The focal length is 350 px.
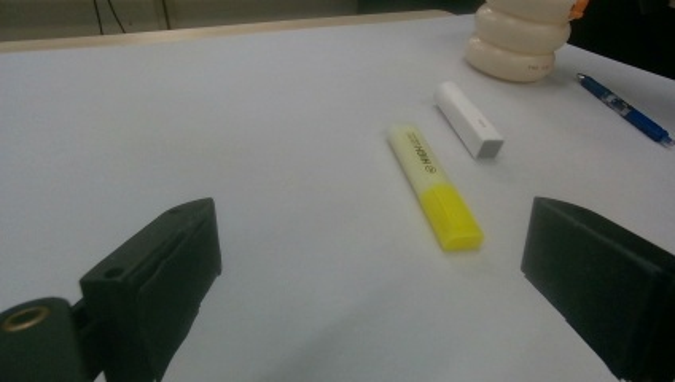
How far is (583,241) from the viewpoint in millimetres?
74

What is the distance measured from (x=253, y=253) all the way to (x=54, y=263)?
9.3 centimetres

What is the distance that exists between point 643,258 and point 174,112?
0.288 m

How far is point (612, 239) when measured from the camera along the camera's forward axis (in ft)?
0.224

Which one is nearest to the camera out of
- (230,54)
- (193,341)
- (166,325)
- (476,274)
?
(166,325)

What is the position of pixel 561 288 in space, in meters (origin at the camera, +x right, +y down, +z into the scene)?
(0.052, 0.023, 0.080)

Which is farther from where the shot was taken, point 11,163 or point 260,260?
point 11,163

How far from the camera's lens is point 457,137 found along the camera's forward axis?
29.0cm

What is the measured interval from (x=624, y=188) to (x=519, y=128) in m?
0.094

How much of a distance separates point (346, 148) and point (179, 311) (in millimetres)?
202

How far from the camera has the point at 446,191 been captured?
0.694 ft

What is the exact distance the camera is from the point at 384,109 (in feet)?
1.023

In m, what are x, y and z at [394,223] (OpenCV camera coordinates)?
(0.034, 0.019, 0.208)

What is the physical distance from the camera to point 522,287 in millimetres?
183

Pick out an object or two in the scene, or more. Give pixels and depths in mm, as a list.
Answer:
- yellow highlighter (433, 183): 218 mm

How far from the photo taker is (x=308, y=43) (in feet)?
1.353

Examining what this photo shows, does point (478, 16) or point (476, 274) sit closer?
point (476, 274)

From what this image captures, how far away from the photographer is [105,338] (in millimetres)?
59
